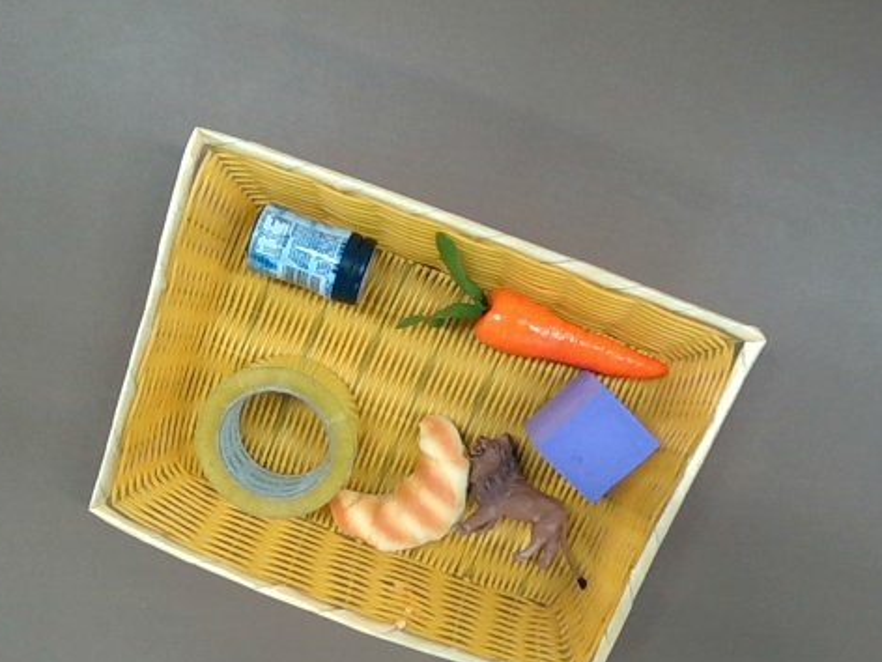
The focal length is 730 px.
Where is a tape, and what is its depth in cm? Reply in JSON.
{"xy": [256, 490], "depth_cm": 51.8}
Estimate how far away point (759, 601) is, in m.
0.568
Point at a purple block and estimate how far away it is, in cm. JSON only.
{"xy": [583, 431], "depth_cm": 48.2}
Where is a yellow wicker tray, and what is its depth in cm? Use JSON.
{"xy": [455, 599], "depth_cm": 56.0}
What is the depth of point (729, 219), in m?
0.508
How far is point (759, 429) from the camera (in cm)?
54.0
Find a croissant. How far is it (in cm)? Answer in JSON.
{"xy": [413, 515], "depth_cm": 53.1}
